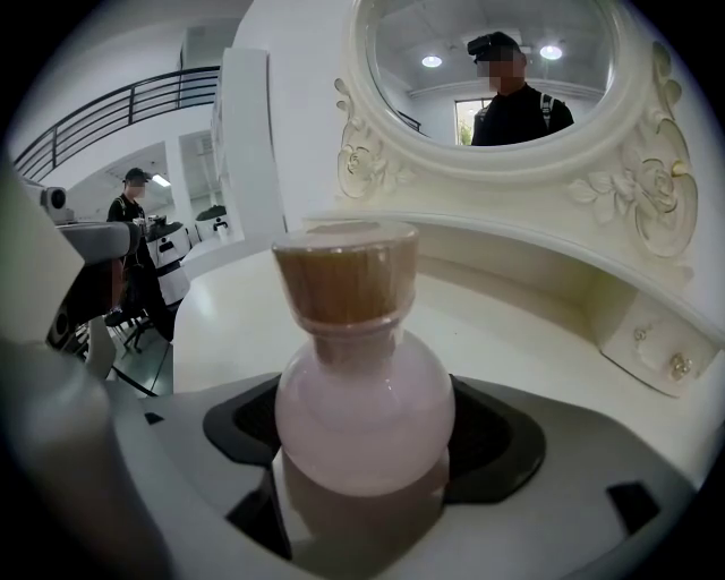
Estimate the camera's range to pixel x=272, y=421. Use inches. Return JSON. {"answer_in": 2.8}
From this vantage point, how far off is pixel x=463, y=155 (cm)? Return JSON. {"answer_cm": 18.6}
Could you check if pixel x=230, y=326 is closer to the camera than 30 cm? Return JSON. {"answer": true}
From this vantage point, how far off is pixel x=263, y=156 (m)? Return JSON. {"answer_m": 0.671}
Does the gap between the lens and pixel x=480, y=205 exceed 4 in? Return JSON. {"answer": true}
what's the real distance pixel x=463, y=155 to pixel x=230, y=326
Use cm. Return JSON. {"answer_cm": 38.4}
